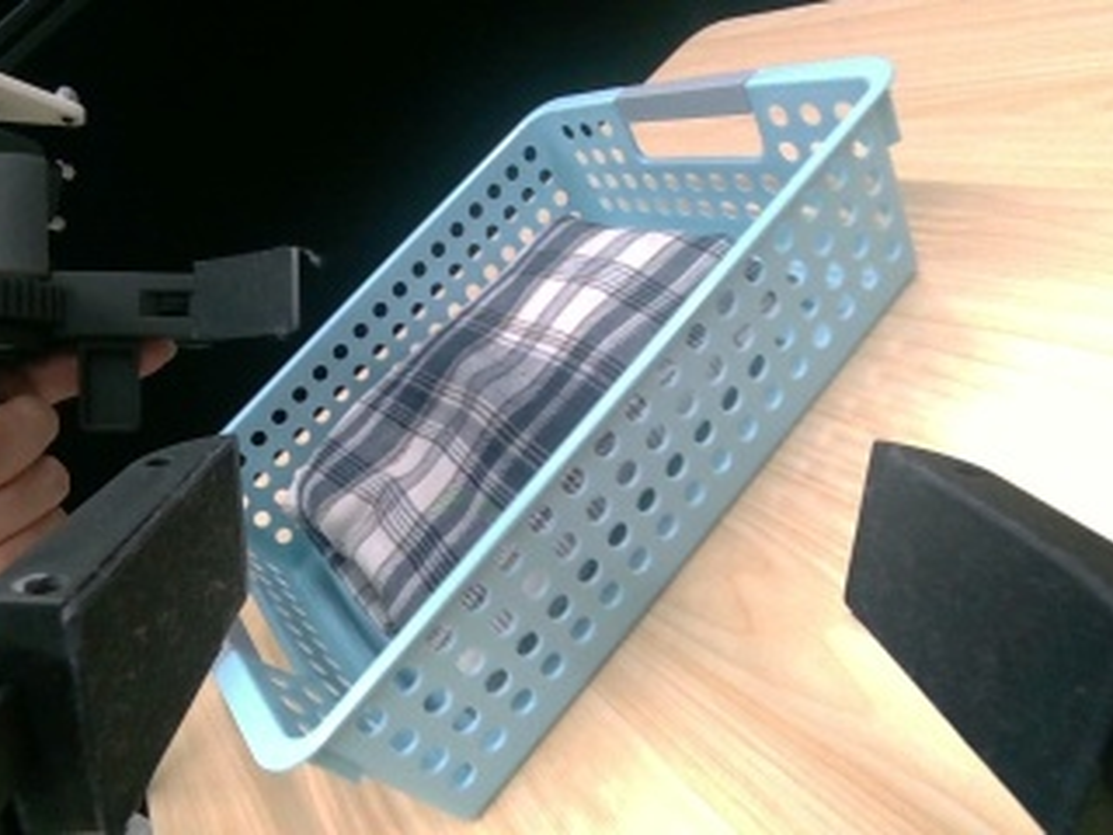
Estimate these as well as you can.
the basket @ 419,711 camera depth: 221 mm
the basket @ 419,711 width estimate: 299 mm
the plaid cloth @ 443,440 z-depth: 311 mm
